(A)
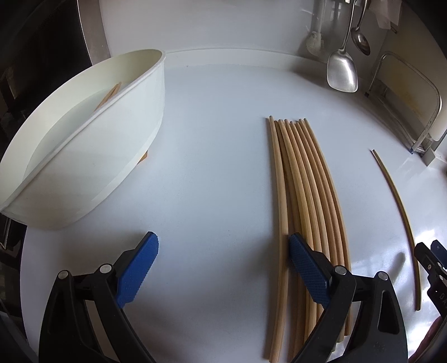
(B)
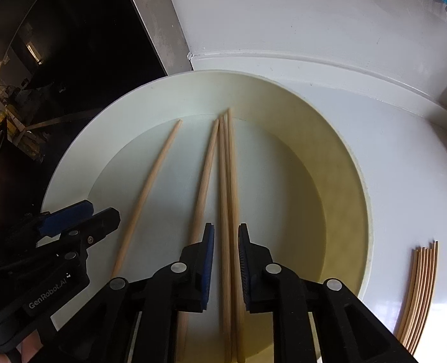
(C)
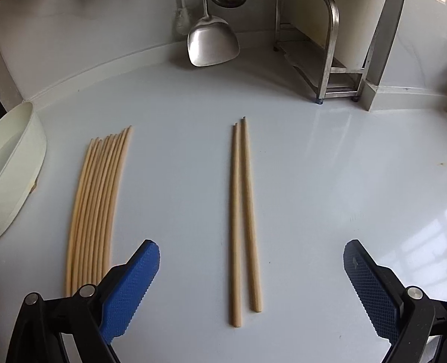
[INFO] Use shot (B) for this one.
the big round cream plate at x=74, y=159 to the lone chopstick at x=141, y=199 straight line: 4 in
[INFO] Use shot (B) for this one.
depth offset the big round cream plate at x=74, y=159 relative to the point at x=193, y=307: 5 in
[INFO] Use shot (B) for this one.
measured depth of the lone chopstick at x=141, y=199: 7 in
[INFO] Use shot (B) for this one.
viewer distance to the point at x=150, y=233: 7 in
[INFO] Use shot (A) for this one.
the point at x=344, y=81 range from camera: 9 in
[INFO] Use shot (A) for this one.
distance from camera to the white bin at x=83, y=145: 3 in
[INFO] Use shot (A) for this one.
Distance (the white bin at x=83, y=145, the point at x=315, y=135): 9 in
